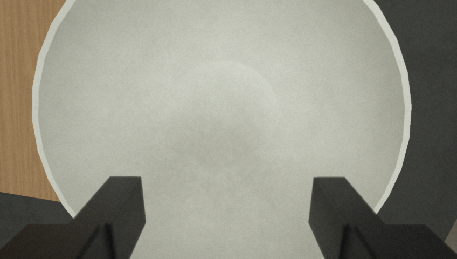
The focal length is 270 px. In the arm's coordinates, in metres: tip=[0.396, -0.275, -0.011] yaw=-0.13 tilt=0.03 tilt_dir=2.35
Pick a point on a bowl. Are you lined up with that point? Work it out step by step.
Bowl: pixel (221, 115)
Going straight down, the gripper lands at: (229, 139)
Error right in the picture ~ -0.006 m
Error up in the picture ~ 0.017 m
Picture right, in the arm's axes = (cos(yaw), sin(yaw)) = (cos(-0.13), sin(-0.13)) = (0.992, -0.130)
Picture up, in the arm's axes = (-sin(yaw), cos(yaw)) = (0.130, 0.992)
Move = error right * picture right + error up * picture up = -0.006 * (0.992, -0.130) + 0.017 * (0.130, 0.992) = (-0.004, 0.018) m
Target = tip + move = (0.396, -0.275) + (-0.004, 0.018) = (0.392, -0.257) m
Length of the move = sqrt((-0.004)**2 + 0.018**2) = 0.018 m
Lined up (within 0.02 m)? 0.018 < 0.02, so yes
